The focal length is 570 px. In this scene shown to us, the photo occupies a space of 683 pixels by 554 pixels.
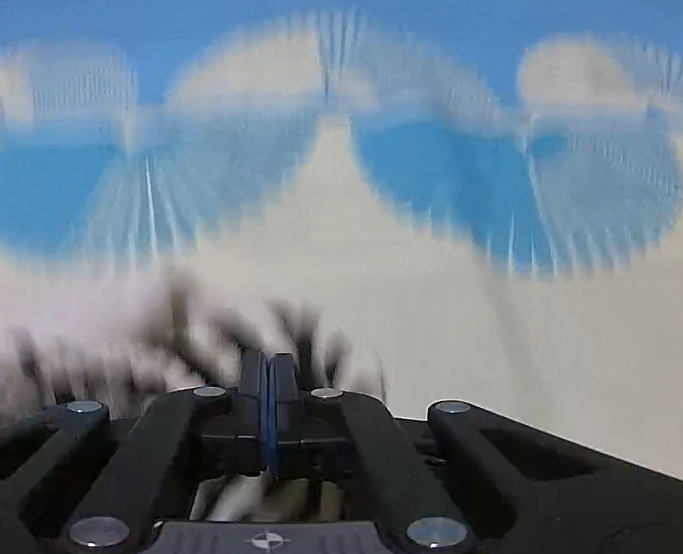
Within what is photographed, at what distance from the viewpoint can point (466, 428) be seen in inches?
3.48

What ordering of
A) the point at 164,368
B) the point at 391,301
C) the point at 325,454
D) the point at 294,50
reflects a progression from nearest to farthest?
the point at 325,454, the point at 164,368, the point at 391,301, the point at 294,50

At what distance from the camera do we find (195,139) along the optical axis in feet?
1.325

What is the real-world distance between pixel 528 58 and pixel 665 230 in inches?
9.12

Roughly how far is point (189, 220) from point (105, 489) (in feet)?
0.971

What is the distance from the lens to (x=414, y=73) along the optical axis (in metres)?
0.464

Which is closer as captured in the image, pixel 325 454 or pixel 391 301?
pixel 325 454

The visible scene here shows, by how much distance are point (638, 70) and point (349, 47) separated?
288mm

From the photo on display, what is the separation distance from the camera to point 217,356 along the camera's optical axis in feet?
0.894

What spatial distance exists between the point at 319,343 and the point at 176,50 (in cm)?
36.6

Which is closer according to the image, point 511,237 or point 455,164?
point 511,237

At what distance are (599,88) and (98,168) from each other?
42.6 centimetres

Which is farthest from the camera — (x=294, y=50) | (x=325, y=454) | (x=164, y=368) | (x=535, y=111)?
(x=294, y=50)

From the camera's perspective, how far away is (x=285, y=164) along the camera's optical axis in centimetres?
38.1

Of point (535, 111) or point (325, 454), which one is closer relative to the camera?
point (325, 454)

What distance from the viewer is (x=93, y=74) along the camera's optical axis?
47.8cm

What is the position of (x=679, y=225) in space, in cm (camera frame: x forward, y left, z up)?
(34.2, -23.2, 3.0)

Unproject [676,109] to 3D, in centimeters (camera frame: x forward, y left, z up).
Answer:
(44.2, -30.9, 14.3)

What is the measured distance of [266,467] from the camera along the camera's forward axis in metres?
0.095

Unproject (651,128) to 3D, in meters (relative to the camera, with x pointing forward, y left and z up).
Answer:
(0.419, -0.262, 0.117)

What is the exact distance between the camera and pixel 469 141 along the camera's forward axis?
0.398 meters

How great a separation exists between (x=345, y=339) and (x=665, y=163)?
29.4 centimetres

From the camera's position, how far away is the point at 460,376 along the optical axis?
27.0cm
